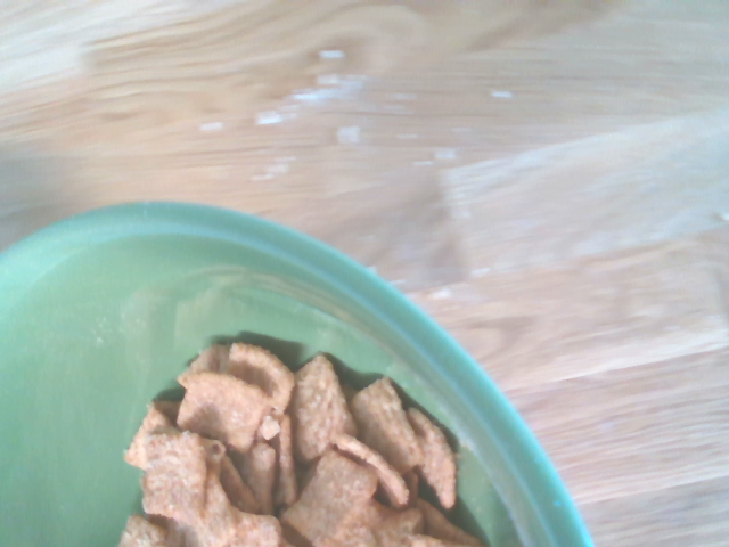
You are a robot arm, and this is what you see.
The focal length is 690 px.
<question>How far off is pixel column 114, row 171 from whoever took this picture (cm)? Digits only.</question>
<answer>30.4</answer>
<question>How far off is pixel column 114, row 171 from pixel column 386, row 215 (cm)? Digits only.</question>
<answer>12.1</answer>
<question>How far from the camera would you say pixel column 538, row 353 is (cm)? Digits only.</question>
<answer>28.0</answer>
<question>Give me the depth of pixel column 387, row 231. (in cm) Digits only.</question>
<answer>29.2</answer>
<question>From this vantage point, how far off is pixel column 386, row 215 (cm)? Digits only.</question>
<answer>29.2</answer>
